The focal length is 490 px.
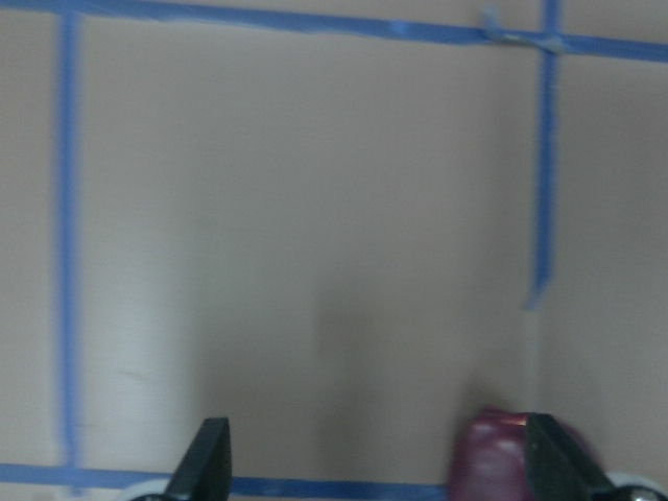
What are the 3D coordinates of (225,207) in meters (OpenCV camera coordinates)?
(-0.055, -0.020, 0.231)

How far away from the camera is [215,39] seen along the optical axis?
0.229 m

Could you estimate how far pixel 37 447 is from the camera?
0.765 ft

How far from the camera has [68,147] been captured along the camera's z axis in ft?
0.761

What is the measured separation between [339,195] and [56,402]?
0.167 m

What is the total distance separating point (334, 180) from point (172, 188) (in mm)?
76

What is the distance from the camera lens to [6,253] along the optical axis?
0.743 ft

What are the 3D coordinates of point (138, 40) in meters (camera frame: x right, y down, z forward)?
(-0.095, -0.097, 0.226)

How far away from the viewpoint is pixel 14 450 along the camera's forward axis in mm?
233

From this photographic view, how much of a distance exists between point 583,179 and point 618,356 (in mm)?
91

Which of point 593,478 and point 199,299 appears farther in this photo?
point 199,299

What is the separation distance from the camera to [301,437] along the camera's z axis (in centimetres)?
23.9

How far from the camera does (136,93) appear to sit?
8.94 inches

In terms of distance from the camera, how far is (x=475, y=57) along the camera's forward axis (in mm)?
234

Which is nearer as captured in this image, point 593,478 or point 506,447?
point 593,478

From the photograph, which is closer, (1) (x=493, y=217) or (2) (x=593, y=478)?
(2) (x=593, y=478)

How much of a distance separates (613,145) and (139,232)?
9.14 inches

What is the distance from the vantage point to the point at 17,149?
0.224 metres

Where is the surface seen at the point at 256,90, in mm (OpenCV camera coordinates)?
(-41, -75, 230)

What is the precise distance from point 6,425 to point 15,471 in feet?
0.076

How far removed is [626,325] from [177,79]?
249mm
